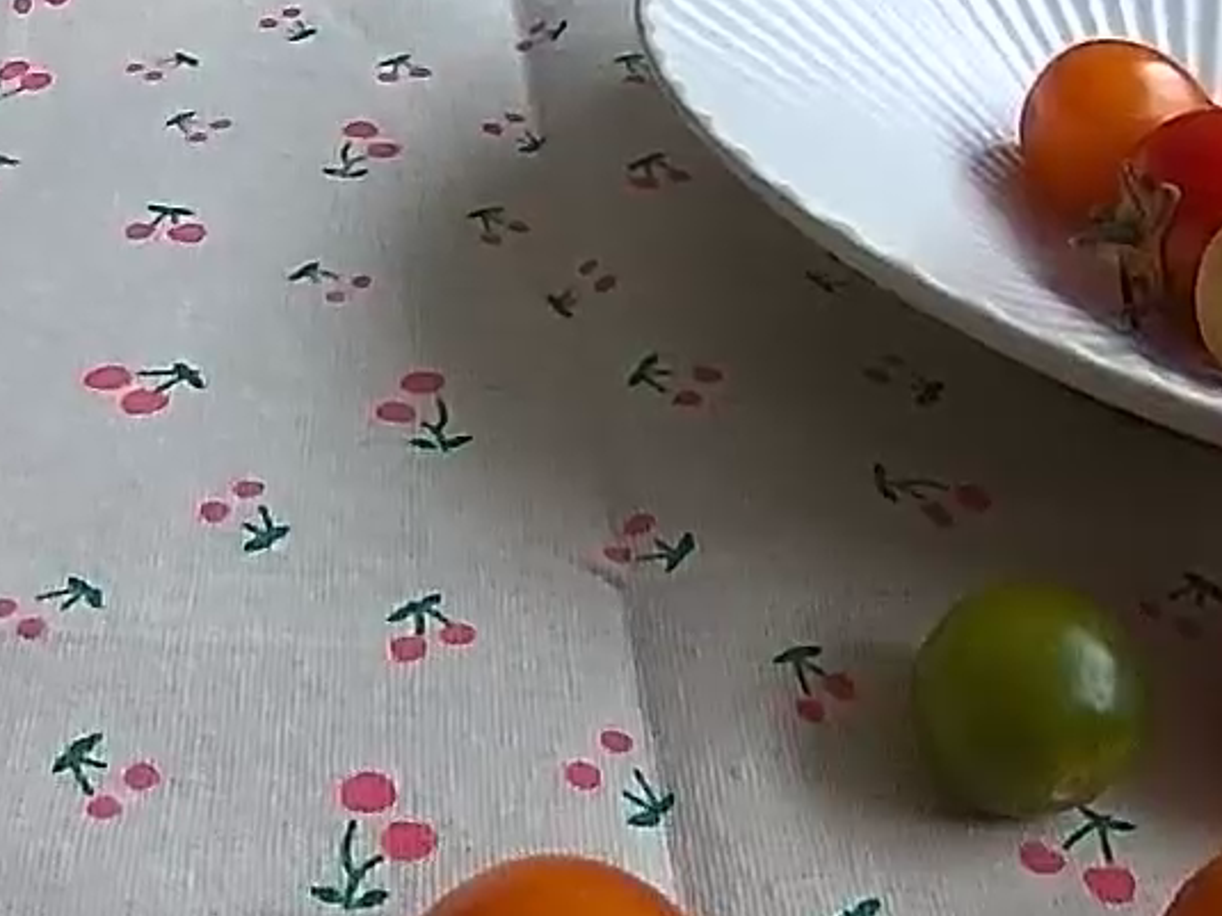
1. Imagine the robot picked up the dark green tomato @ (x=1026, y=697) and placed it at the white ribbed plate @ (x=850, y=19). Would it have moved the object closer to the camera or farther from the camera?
farther
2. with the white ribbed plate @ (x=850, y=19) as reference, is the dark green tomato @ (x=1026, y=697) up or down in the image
down
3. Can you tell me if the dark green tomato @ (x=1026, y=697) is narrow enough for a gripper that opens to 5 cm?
yes
